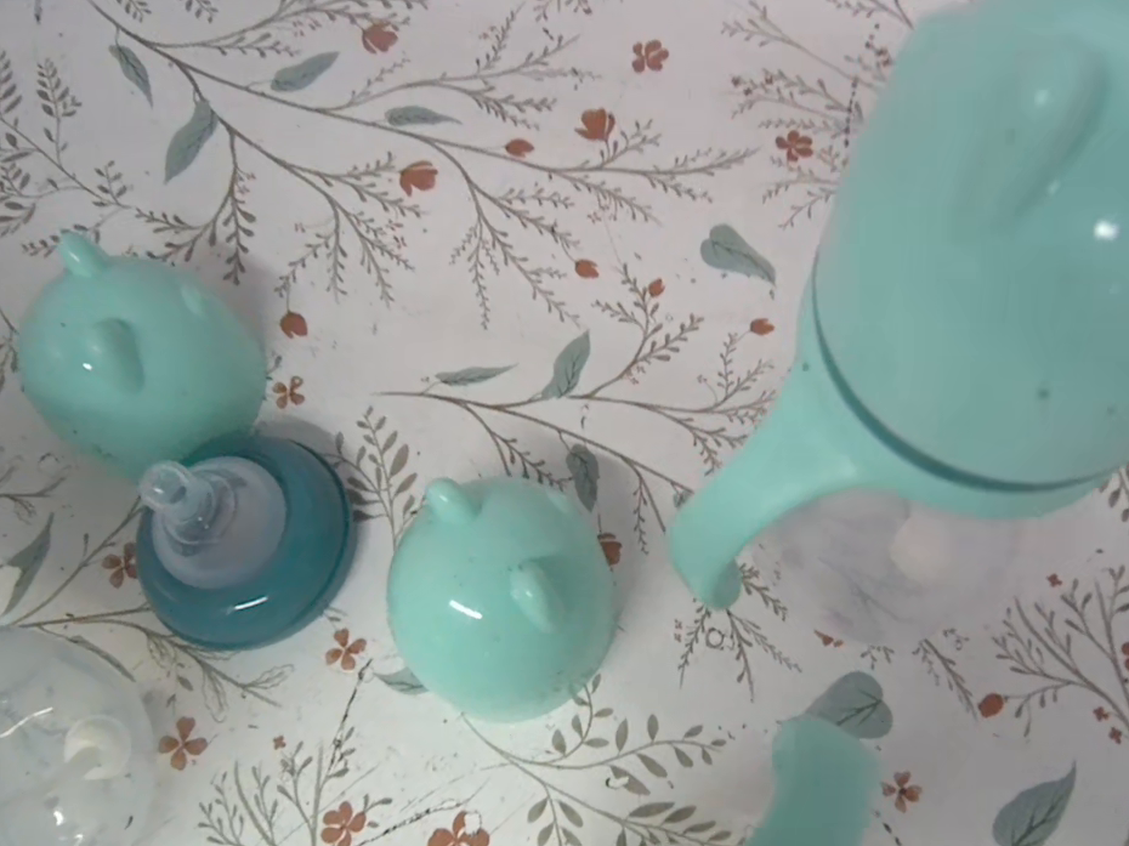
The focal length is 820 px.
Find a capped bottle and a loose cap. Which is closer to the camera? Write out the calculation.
Capped bottle: at (1064, 284), depth ≈ 10.3 cm
Loose cap: at (145, 365), depth ≈ 25.3 cm
Depths: 10.3 < 25.3
Closer to the camera: capped bottle
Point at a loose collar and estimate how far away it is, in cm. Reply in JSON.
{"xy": [244, 560], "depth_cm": 24.9}
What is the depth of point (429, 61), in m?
0.35
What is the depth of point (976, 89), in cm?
10.7
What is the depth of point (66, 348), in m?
0.25
